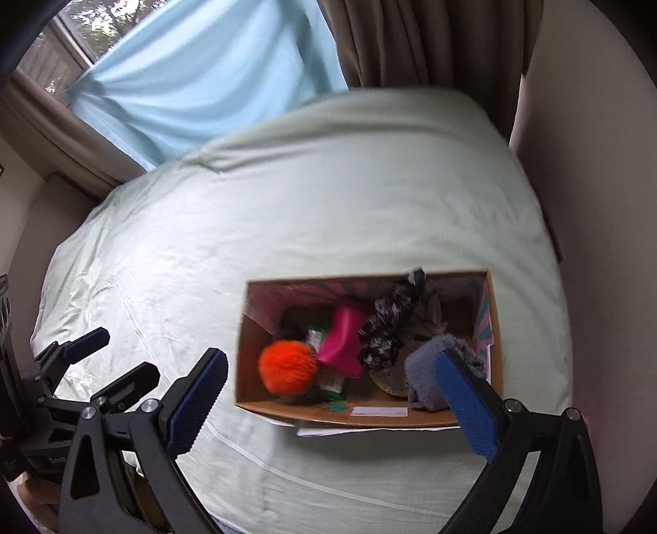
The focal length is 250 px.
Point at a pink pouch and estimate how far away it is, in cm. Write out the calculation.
Location: (343, 340)
Opposite edges: (337, 372), (353, 300)
Apparent span = √((353 − 337)² + (372 − 300)²) = 74 px
True span ≈ 9.6 cm
Distance from the camera = focal length × true span ÷ apparent span = 250 × 9.6 ÷ 74 = 32.4 cm
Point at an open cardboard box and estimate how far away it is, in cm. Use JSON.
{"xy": [246, 353], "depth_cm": 31.6}
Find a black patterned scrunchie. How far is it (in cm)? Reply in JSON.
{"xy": [388, 328], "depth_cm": 27.6}
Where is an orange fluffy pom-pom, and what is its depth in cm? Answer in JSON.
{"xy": [288, 366], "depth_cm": 28.8}
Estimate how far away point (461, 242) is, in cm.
36.1
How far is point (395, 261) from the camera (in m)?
0.387
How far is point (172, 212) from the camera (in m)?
0.635
